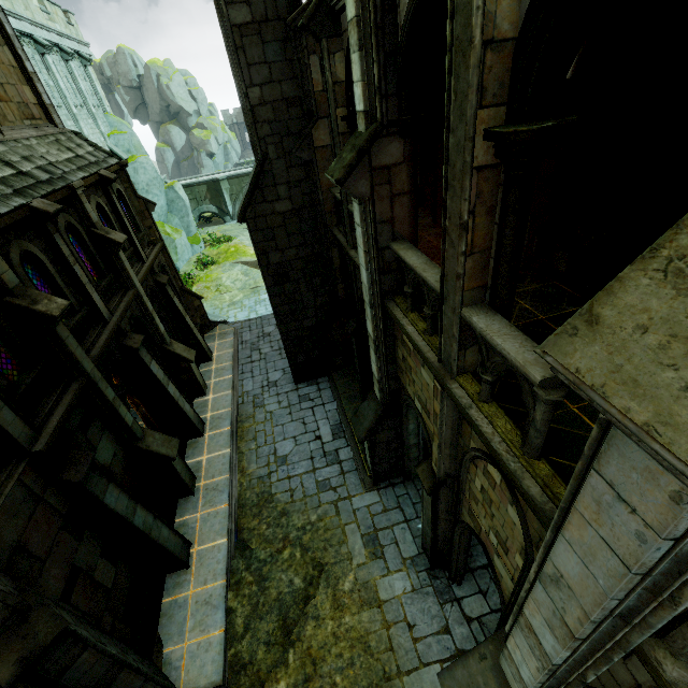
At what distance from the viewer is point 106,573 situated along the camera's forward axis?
7.71 meters

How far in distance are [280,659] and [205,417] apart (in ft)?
29.0

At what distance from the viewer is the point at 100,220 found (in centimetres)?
1196

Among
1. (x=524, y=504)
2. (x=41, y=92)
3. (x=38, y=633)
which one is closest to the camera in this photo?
(x=524, y=504)

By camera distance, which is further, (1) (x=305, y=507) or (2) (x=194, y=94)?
(2) (x=194, y=94)

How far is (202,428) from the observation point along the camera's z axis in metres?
13.9

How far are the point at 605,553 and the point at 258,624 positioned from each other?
9.34 metres

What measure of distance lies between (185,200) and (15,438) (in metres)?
26.7

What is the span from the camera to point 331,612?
28.7 feet

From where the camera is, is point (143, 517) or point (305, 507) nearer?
point (143, 517)

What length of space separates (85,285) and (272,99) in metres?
7.50

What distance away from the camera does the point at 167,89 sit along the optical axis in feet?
184

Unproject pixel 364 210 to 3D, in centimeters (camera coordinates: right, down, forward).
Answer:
(39, -250, 643)

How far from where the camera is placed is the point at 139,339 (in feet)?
37.1

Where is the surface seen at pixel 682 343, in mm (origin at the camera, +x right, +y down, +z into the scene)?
(1337, -2, 1360)

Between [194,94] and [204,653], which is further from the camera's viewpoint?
[194,94]

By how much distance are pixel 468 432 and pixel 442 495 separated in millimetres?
2315

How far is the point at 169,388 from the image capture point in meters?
12.4

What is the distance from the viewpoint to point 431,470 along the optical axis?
22.8 ft

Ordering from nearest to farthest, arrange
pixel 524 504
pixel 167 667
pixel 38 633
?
pixel 524 504, pixel 38 633, pixel 167 667

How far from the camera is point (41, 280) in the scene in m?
8.64

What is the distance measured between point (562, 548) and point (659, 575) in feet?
2.43

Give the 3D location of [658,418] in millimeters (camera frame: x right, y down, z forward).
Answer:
(1201, 285, 1313)
